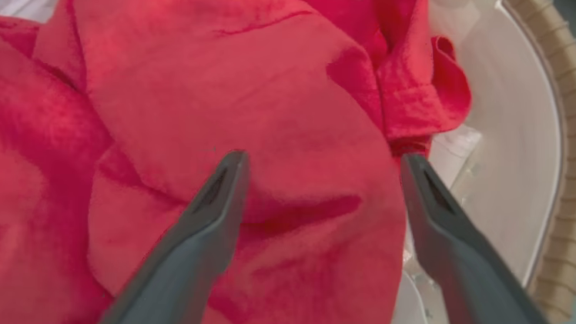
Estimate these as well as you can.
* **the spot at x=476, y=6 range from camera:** 12.7 cm
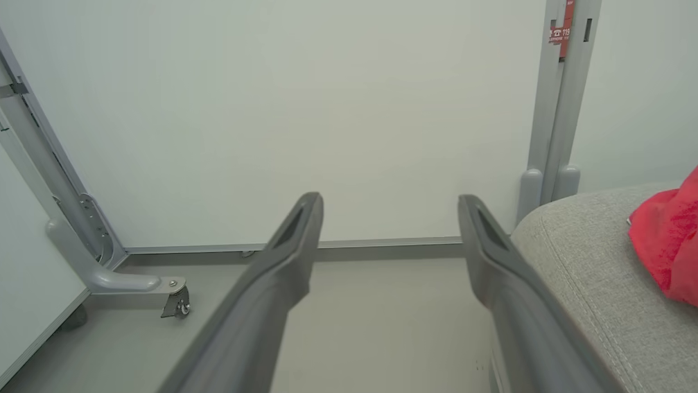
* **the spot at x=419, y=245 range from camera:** 75.3 cm
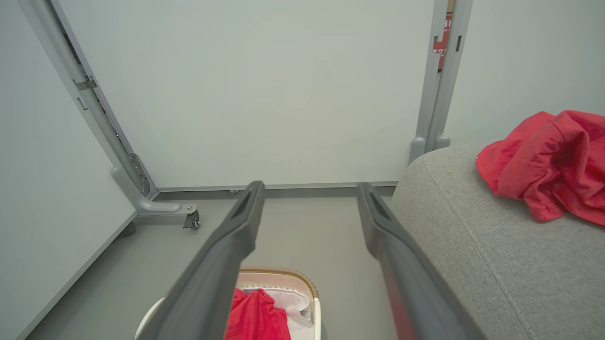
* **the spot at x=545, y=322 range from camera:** 18.0 cm
